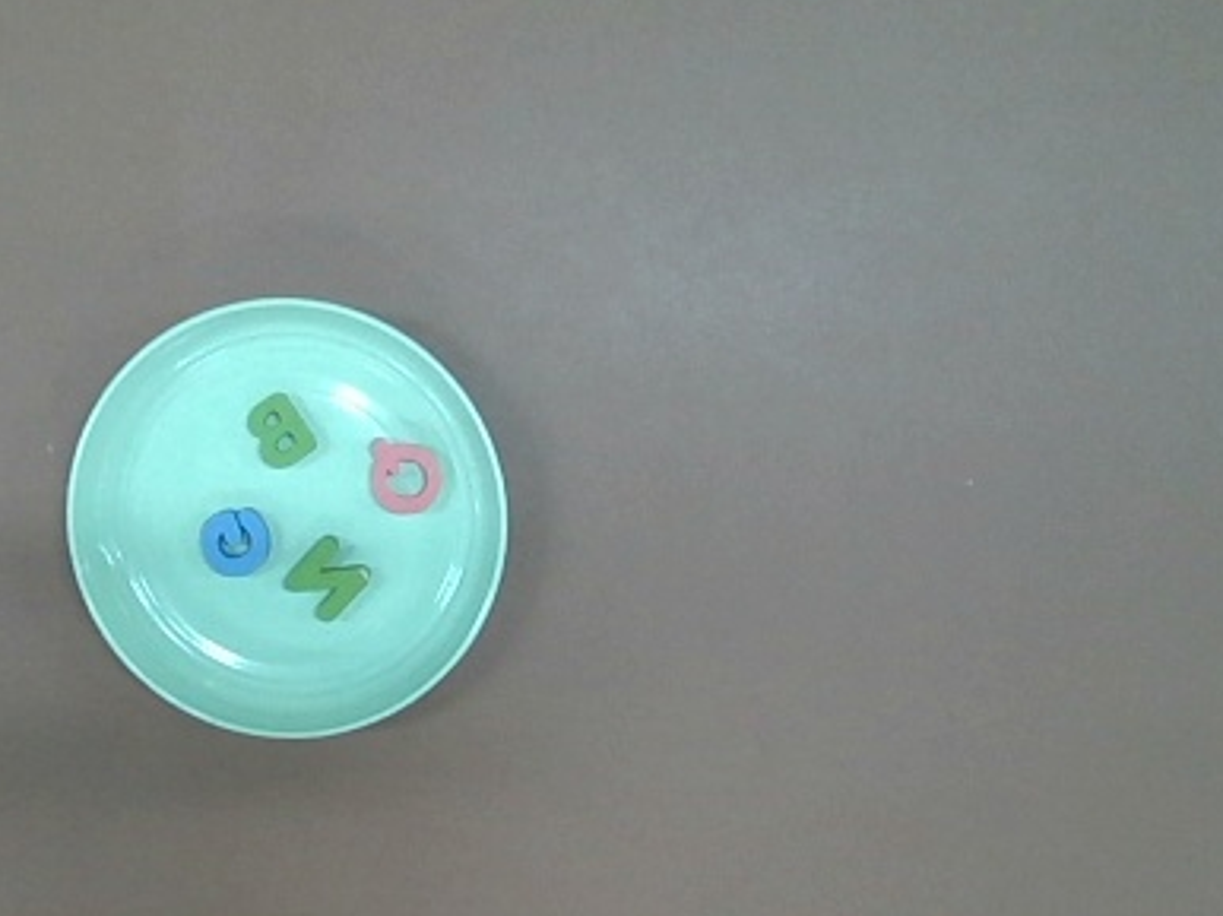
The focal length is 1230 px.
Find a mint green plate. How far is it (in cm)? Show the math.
Position in the image: (286, 568)
Edges: (130, 363), (442, 675)
Size in the image = √((442 − 130)² + (675 − 363)²) = 441 px
True size ≈ 19.6 cm
Depth = focal length × true size / size in the image = 1230 × 19.6 / 441 = 54.7 cm
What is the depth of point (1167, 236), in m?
0.540
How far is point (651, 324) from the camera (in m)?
0.554
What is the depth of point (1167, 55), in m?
0.526
